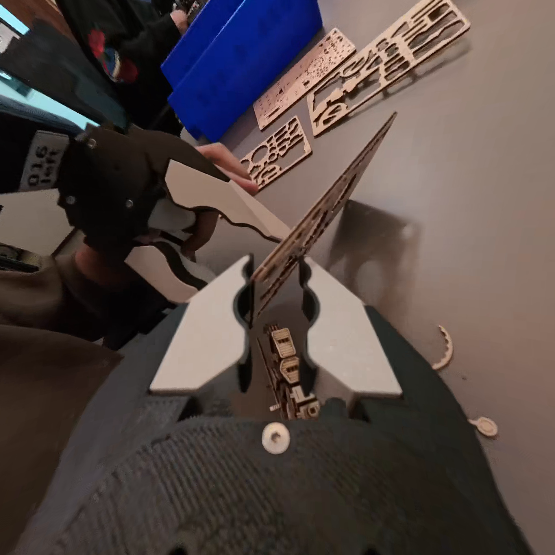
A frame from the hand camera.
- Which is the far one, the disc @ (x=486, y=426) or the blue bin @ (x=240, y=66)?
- the blue bin
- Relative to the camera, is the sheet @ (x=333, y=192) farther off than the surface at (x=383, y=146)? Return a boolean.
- false
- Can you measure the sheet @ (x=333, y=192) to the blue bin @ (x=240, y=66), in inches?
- roughly 15.5 inches
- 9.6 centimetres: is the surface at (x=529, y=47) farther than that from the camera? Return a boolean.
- true
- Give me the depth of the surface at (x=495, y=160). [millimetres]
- roughly 181 millimetres
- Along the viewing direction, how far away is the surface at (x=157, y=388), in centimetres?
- roughly 6.3 centimetres
